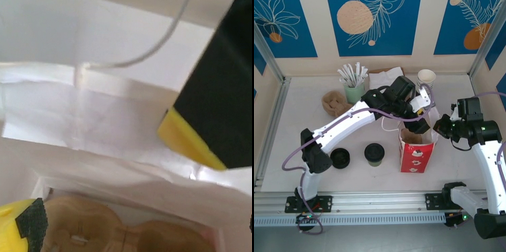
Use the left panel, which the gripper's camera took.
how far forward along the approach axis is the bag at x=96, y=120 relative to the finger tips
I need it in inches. 2.4 in
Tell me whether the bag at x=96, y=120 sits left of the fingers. yes
